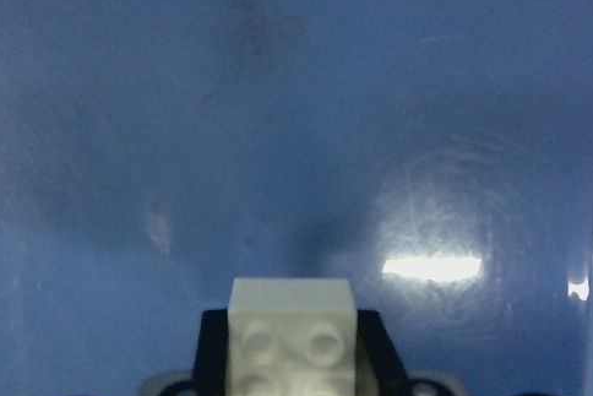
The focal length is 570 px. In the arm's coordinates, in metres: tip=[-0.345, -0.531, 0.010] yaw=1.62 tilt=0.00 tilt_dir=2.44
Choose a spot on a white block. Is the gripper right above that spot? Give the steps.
White block: at (292, 350)
Spot straight below the gripper: (296, 339)
Offset right in the image ≈ -0.003 m
Offset up in the image ≈ 0.007 m
Image right, in the arm's axes = (cos(yaw), sin(yaw)) = (cos(1.62), sin(1.62)) = (-0.049, 0.999)
Image up, in the arm's axes = (-sin(yaw), cos(yaw)) = (-0.999, -0.049)
Move = offset right × image right + offset up × image up = -0.003 × (-0.049, 0.999) + 0.007 × (-0.999, -0.049) = (-0.007, -0.003) m
New position = tip + move = (-0.345, -0.531) + (-0.007, -0.003) = (-0.352, -0.534) m
Distance to move = √((-0.007)² + (-0.003)²) = 0.008 m
Lined up (within 0.02 m)? 0.008 < 0.02, so yes
